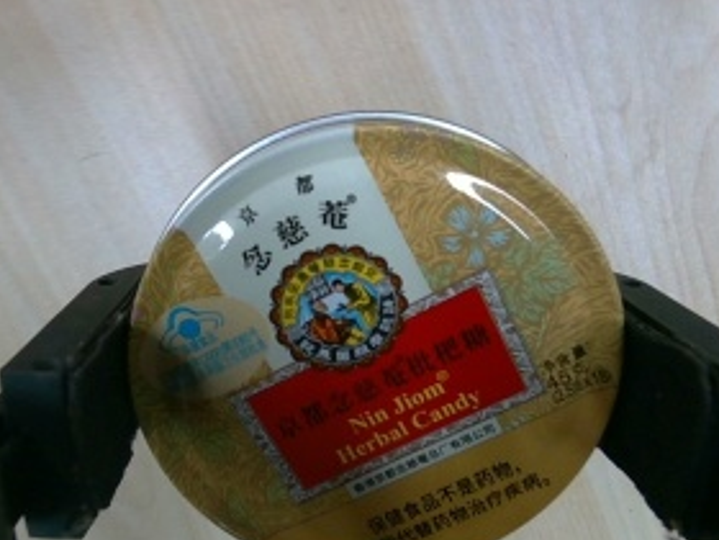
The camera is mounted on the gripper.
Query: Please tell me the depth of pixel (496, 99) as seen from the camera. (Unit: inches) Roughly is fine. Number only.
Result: 6
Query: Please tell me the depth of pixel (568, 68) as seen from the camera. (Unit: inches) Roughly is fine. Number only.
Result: 6
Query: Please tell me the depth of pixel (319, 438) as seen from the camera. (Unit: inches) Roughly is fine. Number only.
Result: 3
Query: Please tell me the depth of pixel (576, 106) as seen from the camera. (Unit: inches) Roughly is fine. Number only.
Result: 6
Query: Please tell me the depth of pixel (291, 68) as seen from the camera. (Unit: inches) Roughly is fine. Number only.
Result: 5
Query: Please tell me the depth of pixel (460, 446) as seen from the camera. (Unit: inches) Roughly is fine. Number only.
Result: 3
